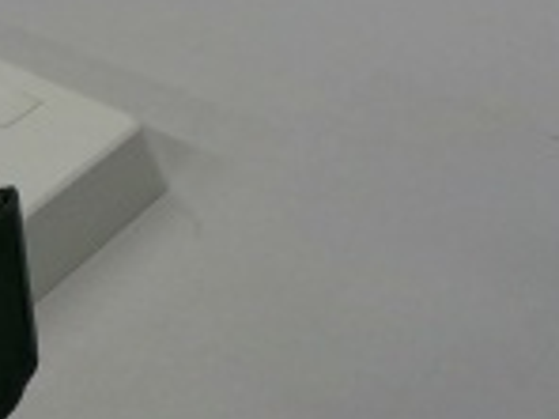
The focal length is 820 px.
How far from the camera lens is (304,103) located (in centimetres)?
25.5

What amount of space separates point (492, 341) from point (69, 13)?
0.727 feet

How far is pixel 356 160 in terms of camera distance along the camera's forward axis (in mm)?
231

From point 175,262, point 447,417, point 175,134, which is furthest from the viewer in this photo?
point 175,134

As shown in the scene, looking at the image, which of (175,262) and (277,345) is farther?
(175,262)

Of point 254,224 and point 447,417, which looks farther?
point 254,224

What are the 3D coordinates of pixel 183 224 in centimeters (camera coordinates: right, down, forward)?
(-2.6, 0.4, 22.6)

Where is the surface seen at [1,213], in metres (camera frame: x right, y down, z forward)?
(-0.029, 0.000, 0.088)

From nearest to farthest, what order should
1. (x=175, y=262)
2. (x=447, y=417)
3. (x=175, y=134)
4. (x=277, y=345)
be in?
(x=447, y=417) → (x=277, y=345) → (x=175, y=262) → (x=175, y=134)

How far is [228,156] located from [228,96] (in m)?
0.030

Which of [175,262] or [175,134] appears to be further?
[175,134]

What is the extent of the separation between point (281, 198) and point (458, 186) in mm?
48

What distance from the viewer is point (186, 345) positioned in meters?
0.195

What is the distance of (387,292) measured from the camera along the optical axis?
0.195m

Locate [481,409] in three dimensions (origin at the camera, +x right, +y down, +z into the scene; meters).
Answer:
(0.042, 0.041, 0.168)

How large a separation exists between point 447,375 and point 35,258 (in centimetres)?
10.5

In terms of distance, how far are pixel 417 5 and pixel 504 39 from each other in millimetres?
38

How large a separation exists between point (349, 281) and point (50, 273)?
3.01 inches

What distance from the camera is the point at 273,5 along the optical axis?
11.87 inches

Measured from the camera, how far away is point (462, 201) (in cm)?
21.0

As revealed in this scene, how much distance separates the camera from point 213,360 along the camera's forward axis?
191 millimetres

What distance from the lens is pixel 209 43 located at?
0.953 feet

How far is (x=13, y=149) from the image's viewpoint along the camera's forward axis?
0.224 metres
